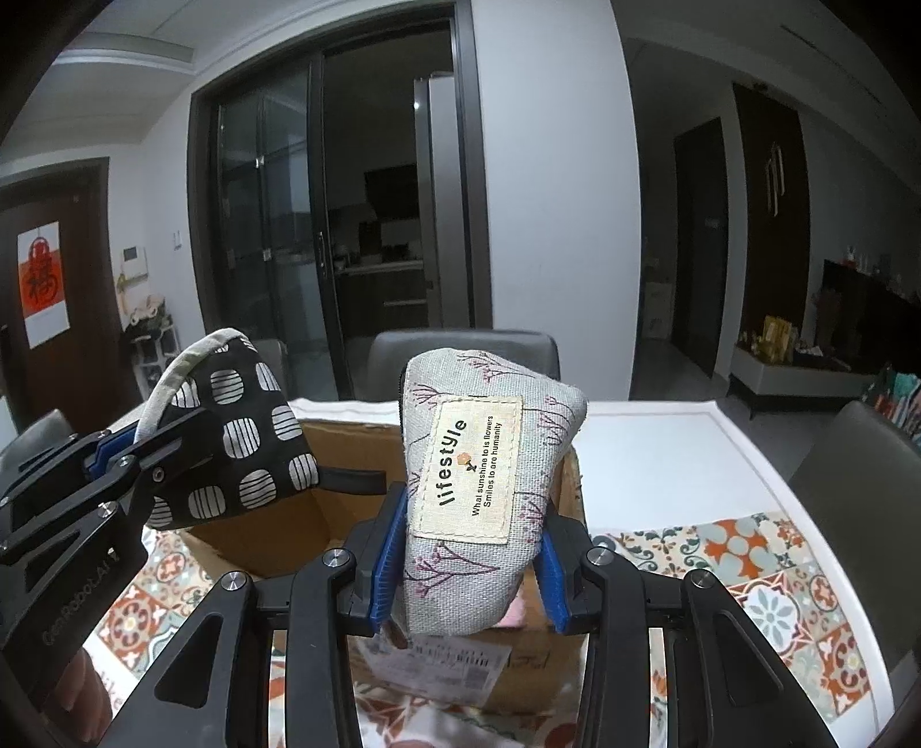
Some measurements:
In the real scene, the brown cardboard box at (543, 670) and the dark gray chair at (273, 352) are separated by 77.5 centimeters, point to point.
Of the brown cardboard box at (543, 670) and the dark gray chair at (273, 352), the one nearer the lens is the brown cardboard box.
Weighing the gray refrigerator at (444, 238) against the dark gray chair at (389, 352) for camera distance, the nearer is the dark gray chair.
